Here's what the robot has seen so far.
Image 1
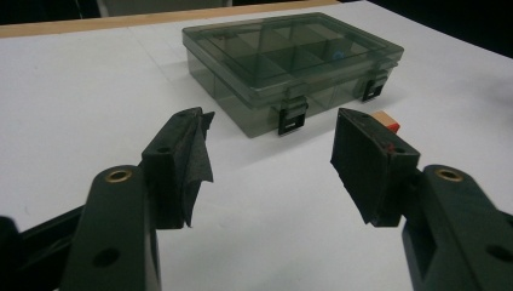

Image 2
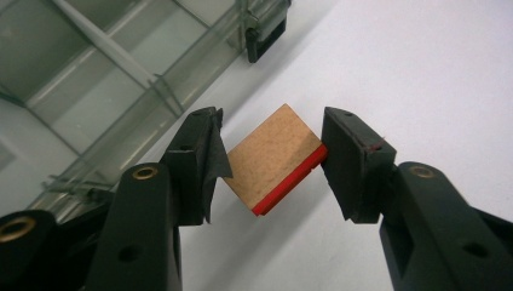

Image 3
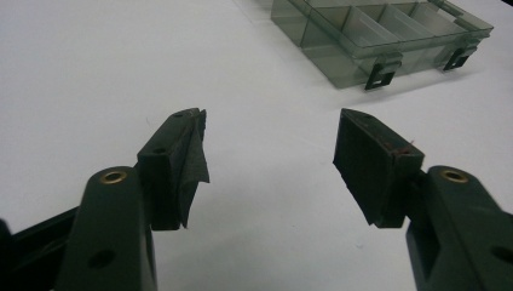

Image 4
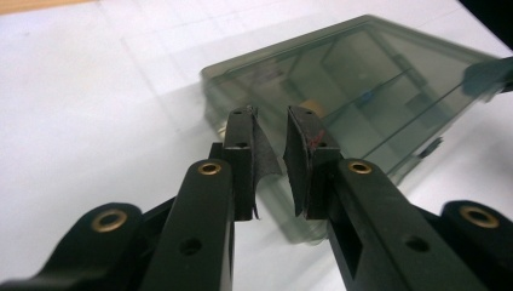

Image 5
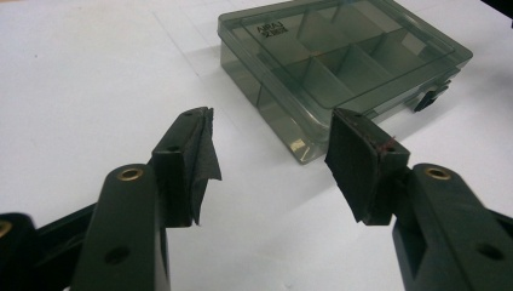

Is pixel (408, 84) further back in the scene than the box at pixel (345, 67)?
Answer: no
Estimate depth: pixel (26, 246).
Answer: Approximately 5.7 centimetres.
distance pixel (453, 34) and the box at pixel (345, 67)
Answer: It's about 25.2 centimetres.
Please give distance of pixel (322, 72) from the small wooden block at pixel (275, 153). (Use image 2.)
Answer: Just about 7.9 centimetres.
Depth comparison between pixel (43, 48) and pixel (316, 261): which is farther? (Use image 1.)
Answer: That's pixel (43, 48).
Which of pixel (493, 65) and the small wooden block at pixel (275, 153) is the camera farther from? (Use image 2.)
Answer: Farther: pixel (493, 65)
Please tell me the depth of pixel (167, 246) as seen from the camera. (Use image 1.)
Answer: 15.0 centimetres.
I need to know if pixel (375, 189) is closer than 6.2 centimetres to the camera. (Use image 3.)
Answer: no
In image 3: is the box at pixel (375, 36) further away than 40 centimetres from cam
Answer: no
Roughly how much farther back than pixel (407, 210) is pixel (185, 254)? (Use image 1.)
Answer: 6.9 centimetres.
